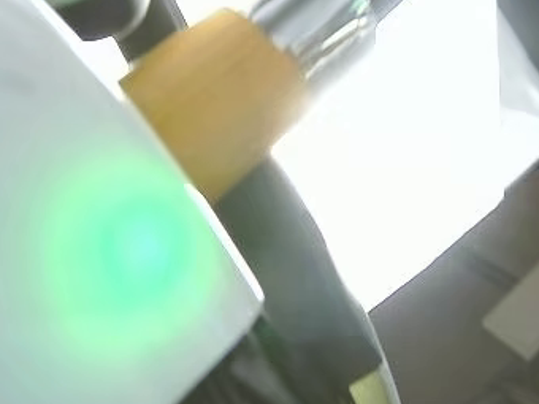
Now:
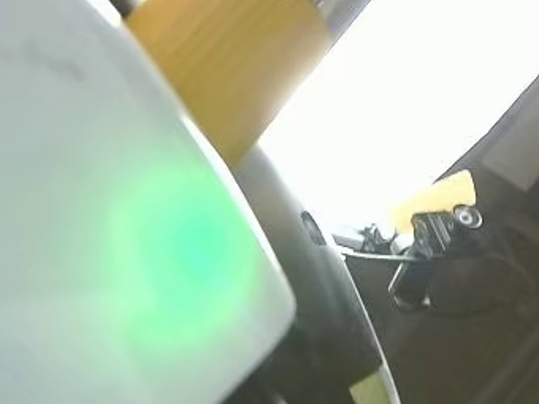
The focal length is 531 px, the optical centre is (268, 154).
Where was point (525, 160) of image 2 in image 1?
[528, 329]
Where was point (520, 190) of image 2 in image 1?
[523, 360]
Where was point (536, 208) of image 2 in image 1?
out of view
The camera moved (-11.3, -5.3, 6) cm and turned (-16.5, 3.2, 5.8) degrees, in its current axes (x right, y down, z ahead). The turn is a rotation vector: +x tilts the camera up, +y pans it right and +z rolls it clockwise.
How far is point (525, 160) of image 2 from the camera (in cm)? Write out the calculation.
In image 1: (528, 329)
Lens distortion: too large to triangulate
Depth ≈ 220.9 cm
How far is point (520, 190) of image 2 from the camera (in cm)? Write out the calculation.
In image 1: (523, 360)
Lens distortion: too large to triangulate
Depth ≈ 229.7 cm
